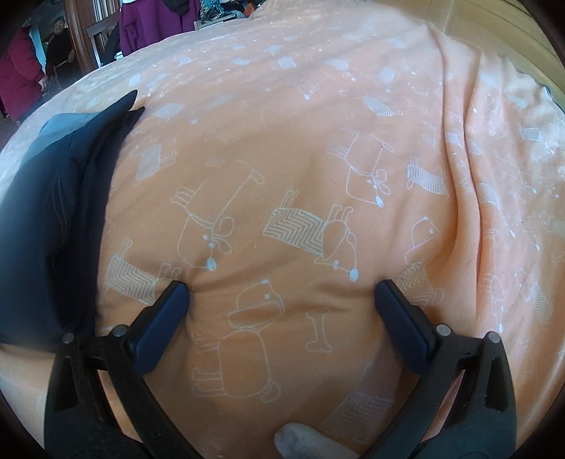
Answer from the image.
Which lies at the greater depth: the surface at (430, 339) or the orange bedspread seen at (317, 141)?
The orange bedspread seen at (317, 141) is further.
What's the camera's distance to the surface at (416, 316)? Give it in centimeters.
That's 7.5cm.
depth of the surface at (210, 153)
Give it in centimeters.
Around 15.2cm.
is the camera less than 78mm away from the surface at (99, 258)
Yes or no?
no
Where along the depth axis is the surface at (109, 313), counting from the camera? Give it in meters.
It's roughly 0.093m from the lens.
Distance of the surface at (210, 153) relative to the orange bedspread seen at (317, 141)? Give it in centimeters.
My estimate is 8.3cm.
